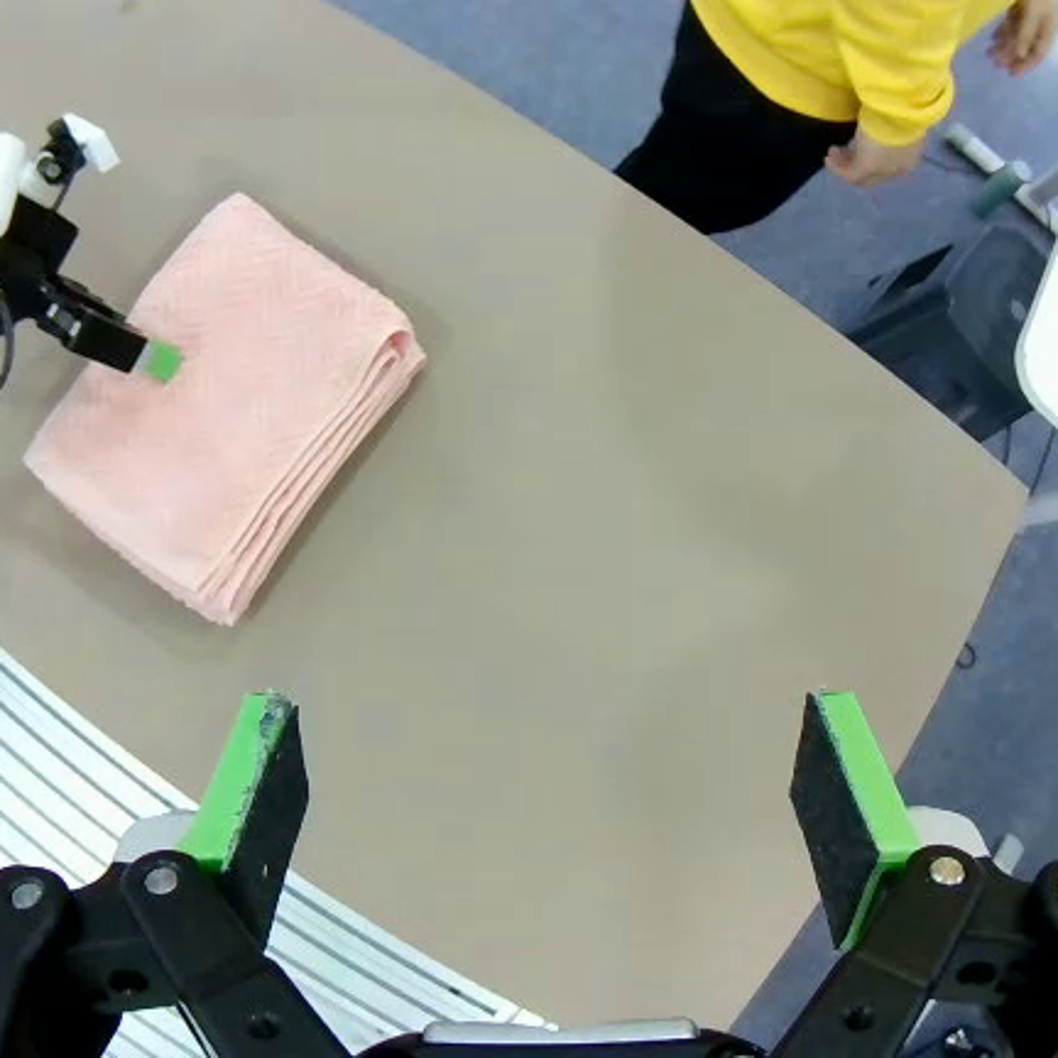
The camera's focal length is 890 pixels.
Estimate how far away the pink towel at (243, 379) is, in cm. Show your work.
Physical size ≈ 24.8 cm
Endpoints: (118, 552), (330, 261)
Size in pixels = √((330 - 118)² + (552 - 261)²) = 360 px
Depth = focal length × physical size / size in pixels = 890 × 24.8 / 360 = 61.3 cm
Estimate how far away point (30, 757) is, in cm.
71.3
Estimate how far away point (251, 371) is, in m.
0.594
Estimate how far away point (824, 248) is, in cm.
174.0
